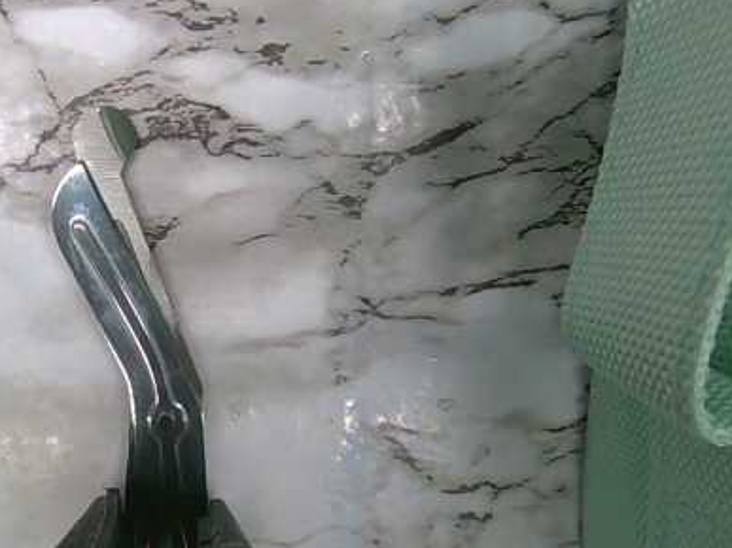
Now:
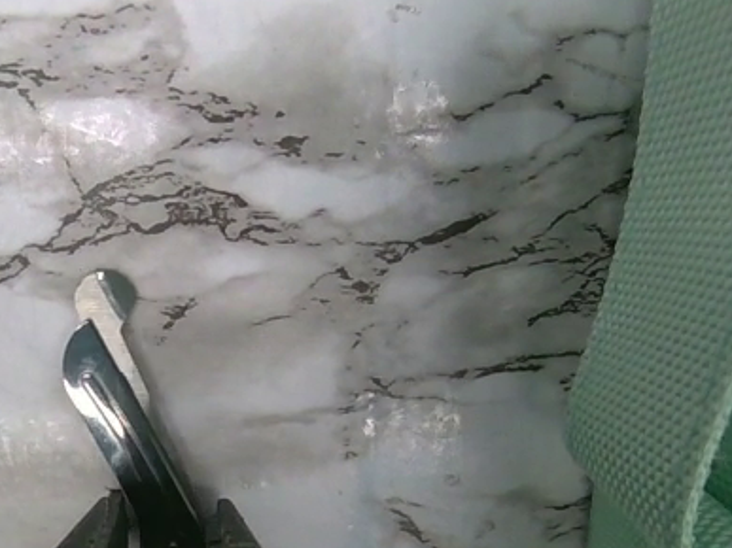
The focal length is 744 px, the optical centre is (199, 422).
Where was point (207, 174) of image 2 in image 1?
[187, 86]
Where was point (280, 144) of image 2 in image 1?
[262, 52]
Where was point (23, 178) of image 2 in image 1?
out of view
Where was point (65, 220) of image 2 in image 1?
[42, 137]
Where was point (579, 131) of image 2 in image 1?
[565, 32]
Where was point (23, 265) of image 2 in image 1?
out of view
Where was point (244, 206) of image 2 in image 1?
[227, 119]
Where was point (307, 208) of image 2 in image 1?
[291, 120]
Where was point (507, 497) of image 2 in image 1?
[502, 421]
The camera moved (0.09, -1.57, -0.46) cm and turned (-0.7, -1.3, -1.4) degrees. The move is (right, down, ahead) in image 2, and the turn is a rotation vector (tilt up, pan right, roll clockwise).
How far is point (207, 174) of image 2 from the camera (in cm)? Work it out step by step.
In image 1: (187, 86)
Lens distortion: small
Corrected for the turn = (187, 86) rotated by (0.7, 1.3, 1.4) degrees = (212, 75)
Parallax in y = 75 − 174 = -99 px
Pixels from centre = 75 − 422 = -347 px
Depth = (focal length × move down − pixels from centre × move ahead) / parallax = (744 × (-1.57) − (-347) × (-0.46)) / (-99) = (-1168.08 − 159.62) / (-99) = -1327.7 / (-99) = 13.4 cm
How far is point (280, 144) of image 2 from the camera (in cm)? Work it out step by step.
In image 1: (262, 52)
Lens distortion: small
Corrected for the turn = (262, 52) rotated by (0.7, 1.3, 1.4) degrees = (289, 42)
Parallax in y = 42 − 144 = -102 px
Pixels from centre = 42 − 422 = -380 px
Depth = (focal length × move down − pixels from centre × move ahead) / parallax = (744 × (-1.57) − (-380) × (-0.46)) / (-102) = (-1168.08 − 174.8) / (-102) = -1342.88 / (-102) = 13.2 cm
